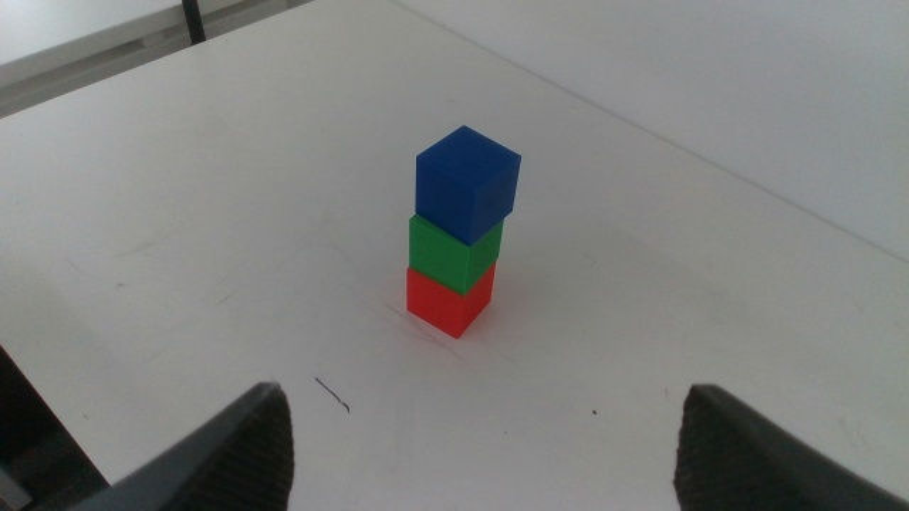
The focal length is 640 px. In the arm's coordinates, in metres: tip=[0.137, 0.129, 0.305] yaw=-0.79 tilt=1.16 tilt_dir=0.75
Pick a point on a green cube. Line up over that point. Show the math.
Green cube: at (449, 261)
Going straight down, the gripper lands: below the picture
Gap right in the picture: about 0.004 m
Gap up in the picture: about 0.262 m
Picture right, in the arm's axes = (cos(yaw), sin(yaw)) = (cos(-0.79), sin(-0.79)) = (0.704, -0.710)
Picture up, in the arm's axes = (-sin(yaw), cos(yaw)) = (0.710, 0.704)
Move = gap right * picture right + gap up * picture up = 0.004 * (0.704, -0.710) + 0.262 * (0.710, 0.704) = (0.189, 0.182) m
Target = tip + move = (0.137, 0.129) + (0.189, 0.182) = (0.326, 0.311) m
Length of the move = sqrt(0.189^2 + 0.182^2) = 0.262 m
Lined up before the move (within 0.02 m)? 0.262 >= 0.02, so no
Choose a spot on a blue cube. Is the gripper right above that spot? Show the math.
Blue cube: at (469, 168)
Going straight down, the gripper lands: below the picture
Gap right in the picture: about 0.011 m
Gap up in the picture: about 0.273 m
Picture right, in the arm's axes = (cos(yaw), sin(yaw)) = (cos(-0.79), sin(-0.79)) = (0.704, -0.710)
Picture up, in the arm's axes = (-sin(yaw), cos(yaw)) = (0.710, 0.704)
Move = gap right * picture right + gap up * picture up = 0.011 * (0.704, -0.710) + 0.273 * (0.710, 0.704) = (0.202, 0.184) m
Target = tip + move = (0.137, 0.129) + (0.202, 0.184) = (0.339, 0.313) m
Length of the move = sqrt(0.202^2 + 0.184^2) = 0.273 m
Lined up (within 0.02 m)? 0.273 >= 0.02, so no
